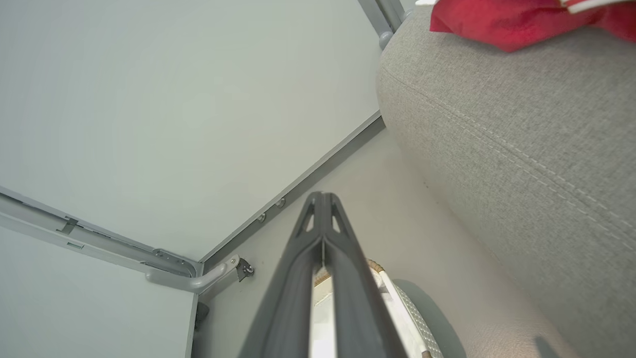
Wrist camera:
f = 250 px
Depth estimate for the spot at pixel <208, 279>, please. Answer in inches. Reply in plain English.
=> The spot at pixel <208, 279> appears at a camera distance of 31.7 inches.
How far away from the viewer does the spot at pixel <240, 102> sit (inches)? Reply in plain English.
=> In this image, the depth of the spot at pixel <240, 102> is roughly 24.2 inches.
Which object lies further away from the lens, the spot at pixel <131, 77> or the spot at pixel <102, 223>? Reply in plain English.
=> As for the spot at pixel <131, 77> and the spot at pixel <102, 223>, the farther away is the spot at pixel <102, 223>.
